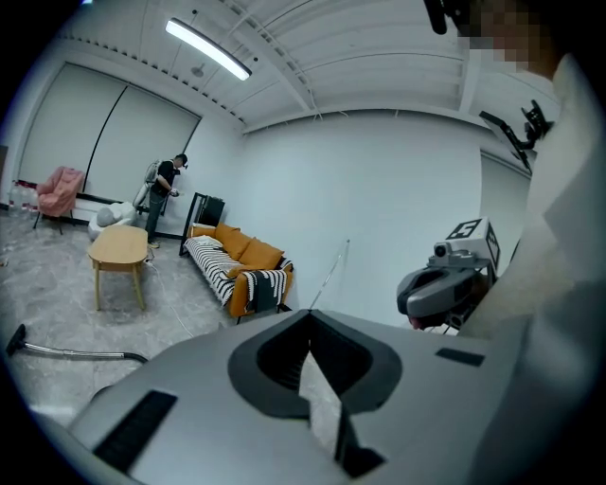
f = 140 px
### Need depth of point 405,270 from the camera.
1.09 m

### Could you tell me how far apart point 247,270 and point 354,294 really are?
1.02 m

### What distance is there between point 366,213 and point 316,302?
1.06 m

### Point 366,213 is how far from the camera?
1.32 m

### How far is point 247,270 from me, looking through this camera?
1.21 m

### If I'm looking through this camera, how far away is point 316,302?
1.48 m

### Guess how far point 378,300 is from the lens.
1.18 m

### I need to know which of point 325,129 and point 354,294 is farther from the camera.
point 325,129

